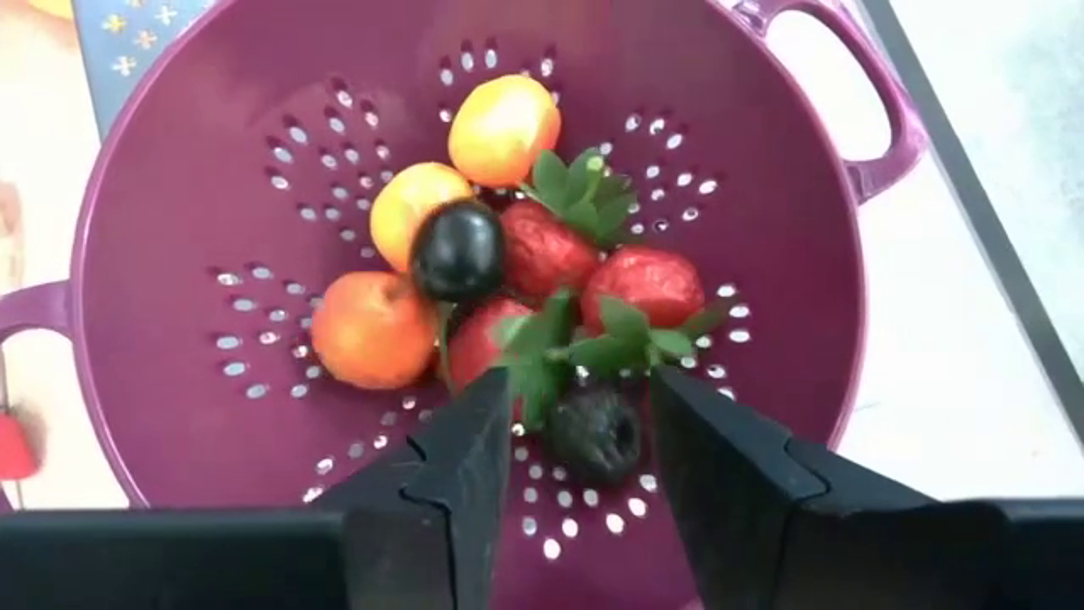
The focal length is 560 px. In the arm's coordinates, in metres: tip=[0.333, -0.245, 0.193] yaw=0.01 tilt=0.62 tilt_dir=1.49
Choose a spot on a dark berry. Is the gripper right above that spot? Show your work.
Dark berry: at (595, 432)
Spot straight below the gripper: (576, 404)
Offset right in the picture ≈ 0.004 m
Offset up in the picture ≈ -0.006 m
Picture right, in the arm's axes = (cos(yaw), sin(yaw)) = (cos(0.01), sin(0.01)) = (1.000, 0.010)
Picture up, in the arm's axes = (-sin(yaw), cos(yaw)) = (-0.010, 1.000)
Move = offset right × picture right + offset up × picture up = 0.004 × (1.000, 0.010) + (-0.006) × (-0.010, 1.000) = (0.004, -0.006) m
Goal = tip + move = (0.333, -0.245) + (0.004, -0.006) = (0.337, -0.251) m
Length of the move = √(0.004² + (-0.006)²) = 0.007 m
Lined up (within 0.02 m)? 0.007 < 0.02, so yes
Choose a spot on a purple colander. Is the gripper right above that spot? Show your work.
Purple colander: at (151, 187)
Spot straight below the gripper: (576, 404)
Offset right in the picture ≈ -0.089 m
Offset up in the picture ≈ 0.041 m
Picture right, in the arm's axes = (cos(yaw), sin(yaw)) = (cos(0.01), sin(0.01)) = (1.000, 0.010)
Picture up, in the arm's axes = (-sin(yaw), cos(yaw)) = (-0.010, 1.000)
Move = offset right × picture right + offset up × picture up = -0.089 × (1.000, 0.010) + 0.041 × (-0.010, 1.000) = (-0.089, 0.040) m
Goal = tip + move = (0.333, -0.245) + (-0.089, 0.040) = (0.244, -0.205) m
Length of the move = √((-0.089)² + 0.040²) = 0.098 m
Lined up (within 0.02 m)? 0.098 ≥ 0.02, so no
